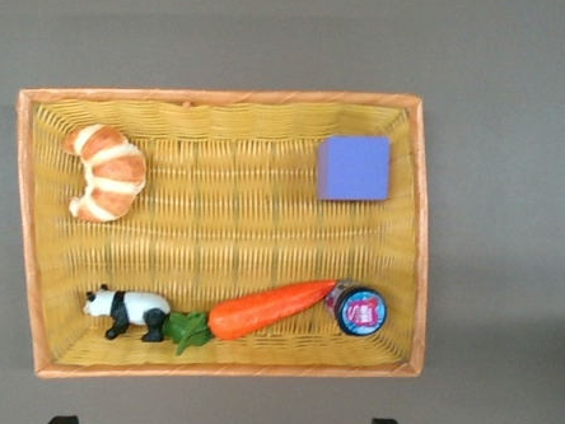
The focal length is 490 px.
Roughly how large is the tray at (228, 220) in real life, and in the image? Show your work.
Real size: about 39.7 cm
Opposite edges: (23, 232), (426, 232)
Size in pixels = 426 - 23 = 403 px
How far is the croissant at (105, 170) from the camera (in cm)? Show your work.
Real size: about 9.5 cm
Opposite edges: (101, 124), (111, 219)
Size in pixels = sqrt((111 - 101)^2 + (219 - 124)^2) = 96 px
Depth = focal length * real size / size in pixels = 490 * 9.5 / 96 = 48.5 cm
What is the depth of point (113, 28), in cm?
52.7
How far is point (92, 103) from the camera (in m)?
0.479
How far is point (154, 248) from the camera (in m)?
0.543
